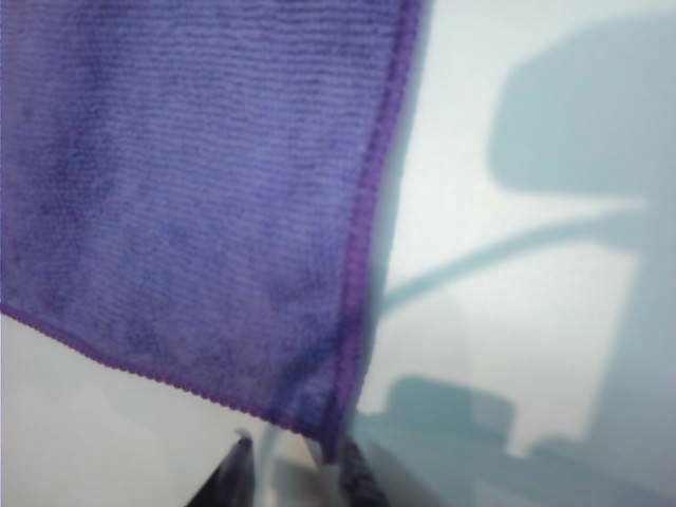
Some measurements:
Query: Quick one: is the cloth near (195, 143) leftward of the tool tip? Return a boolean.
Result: true
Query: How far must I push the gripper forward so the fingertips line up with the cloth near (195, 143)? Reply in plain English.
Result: The cloth near (195, 143): 57 mm.
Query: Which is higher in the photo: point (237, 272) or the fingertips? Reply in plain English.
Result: In the photo, point (237, 272) appears higher than the fingertips.
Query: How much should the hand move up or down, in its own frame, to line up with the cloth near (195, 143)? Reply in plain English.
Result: Moving 41 mm up aligns it.
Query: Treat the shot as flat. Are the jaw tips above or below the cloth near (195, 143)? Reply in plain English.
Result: The jaw tips appear below the cloth near (195, 143) in the shot.
